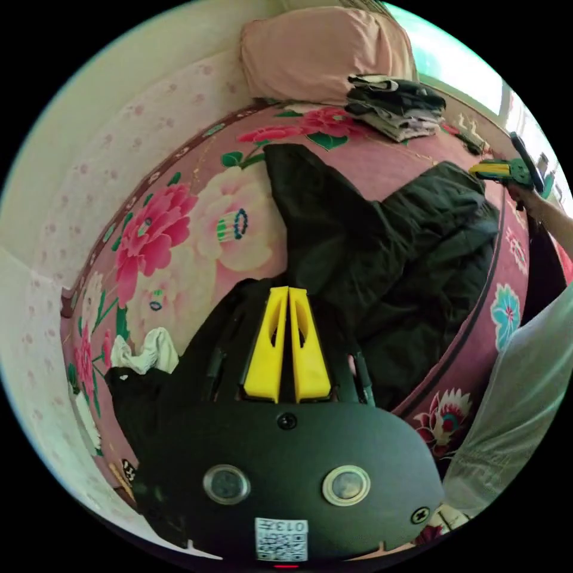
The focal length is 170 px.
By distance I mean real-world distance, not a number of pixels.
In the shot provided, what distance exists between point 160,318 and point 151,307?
0.066 m

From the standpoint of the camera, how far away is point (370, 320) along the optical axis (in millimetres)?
217

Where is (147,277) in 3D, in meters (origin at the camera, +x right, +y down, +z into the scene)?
(-0.466, -0.044, 0.438)

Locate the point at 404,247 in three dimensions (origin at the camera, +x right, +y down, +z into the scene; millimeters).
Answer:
(178, -68, 219)

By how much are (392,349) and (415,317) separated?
0.061 meters

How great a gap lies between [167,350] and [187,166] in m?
0.909

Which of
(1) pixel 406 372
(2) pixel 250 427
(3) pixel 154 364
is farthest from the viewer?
(3) pixel 154 364

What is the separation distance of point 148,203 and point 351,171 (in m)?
0.972

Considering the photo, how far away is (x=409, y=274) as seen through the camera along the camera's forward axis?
8.51 inches

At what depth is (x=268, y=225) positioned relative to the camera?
378 mm

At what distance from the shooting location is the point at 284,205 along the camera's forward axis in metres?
0.352

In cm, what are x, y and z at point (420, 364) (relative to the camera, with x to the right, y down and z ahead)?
(18.9, 10.6, 18.4)

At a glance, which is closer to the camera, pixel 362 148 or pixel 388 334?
pixel 388 334

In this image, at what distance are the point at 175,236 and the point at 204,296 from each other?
0.921 ft

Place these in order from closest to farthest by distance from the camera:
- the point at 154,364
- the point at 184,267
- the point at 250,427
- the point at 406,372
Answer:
1. the point at 250,427
2. the point at 406,372
3. the point at 154,364
4. the point at 184,267

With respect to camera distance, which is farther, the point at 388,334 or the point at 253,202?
the point at 253,202

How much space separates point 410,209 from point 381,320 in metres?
0.217

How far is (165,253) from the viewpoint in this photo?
0.447 m

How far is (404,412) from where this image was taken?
198mm

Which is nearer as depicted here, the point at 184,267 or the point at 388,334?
the point at 388,334

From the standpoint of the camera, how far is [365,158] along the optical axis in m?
0.396

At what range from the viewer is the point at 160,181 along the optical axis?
0.698 meters

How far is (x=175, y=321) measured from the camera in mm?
359
